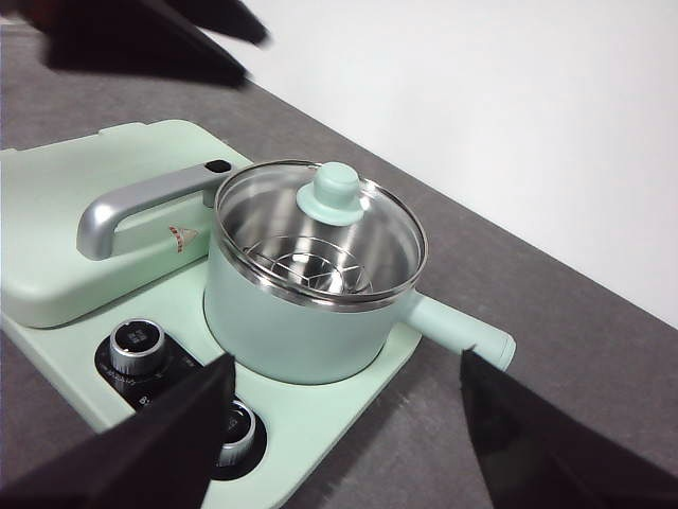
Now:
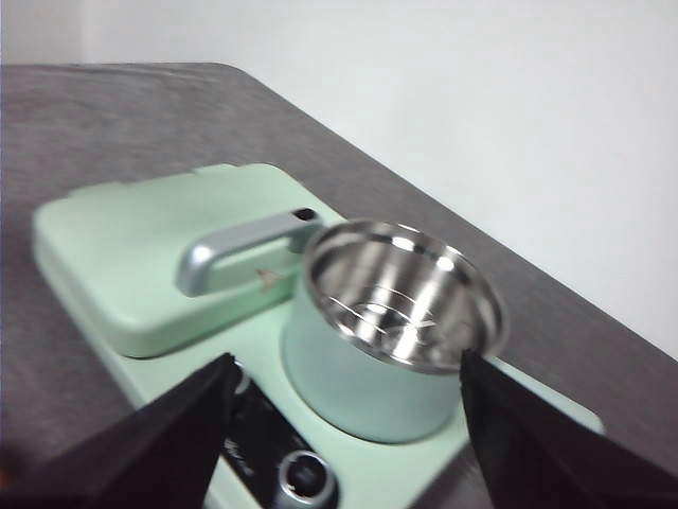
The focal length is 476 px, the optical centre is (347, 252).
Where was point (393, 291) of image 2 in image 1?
[314, 238]
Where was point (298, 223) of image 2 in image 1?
[211, 176]
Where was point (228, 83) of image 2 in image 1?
hidden
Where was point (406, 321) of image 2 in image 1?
[331, 268]
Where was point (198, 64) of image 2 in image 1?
hidden
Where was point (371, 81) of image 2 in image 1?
[291, 29]
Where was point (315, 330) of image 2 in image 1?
[229, 281]
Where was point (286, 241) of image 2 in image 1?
[201, 196]
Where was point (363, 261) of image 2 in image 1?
[281, 211]
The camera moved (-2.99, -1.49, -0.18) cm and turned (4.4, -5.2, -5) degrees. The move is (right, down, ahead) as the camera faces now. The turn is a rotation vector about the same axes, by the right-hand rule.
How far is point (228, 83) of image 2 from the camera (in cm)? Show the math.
In image 1: hidden, so can't triangulate
Estimated depth: about 93.1 cm
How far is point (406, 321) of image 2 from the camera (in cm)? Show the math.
In image 1: (331, 268)
Lens distortion: small
With the camera's turn undone = (331, 268) rotated by (-4.4, 5.2, 5) degrees = (371, 305)
Shift in x = 371 - 406 = -35 px
Pixels from centre = 371 - 347 = 24 px
Depth = (focal length * move right - pixels from centre * move ahead) / shift = (476 * (-2.99) - 24 * (-0.18)) / (-35) = (-1423.24 - (-4.32)) / (-35) = -1418.92 / (-35) = 40.5 cm
